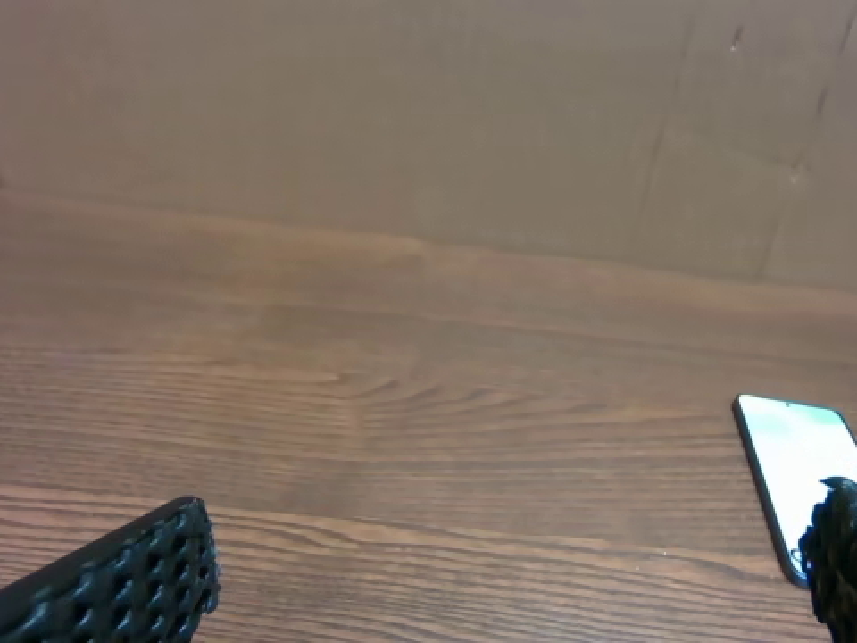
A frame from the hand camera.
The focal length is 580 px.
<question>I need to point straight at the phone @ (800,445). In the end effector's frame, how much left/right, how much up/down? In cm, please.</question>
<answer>right: 20.2 cm, then down: 16.7 cm</answer>
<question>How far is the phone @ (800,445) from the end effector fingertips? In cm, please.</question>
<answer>approx. 35.3 cm</answer>
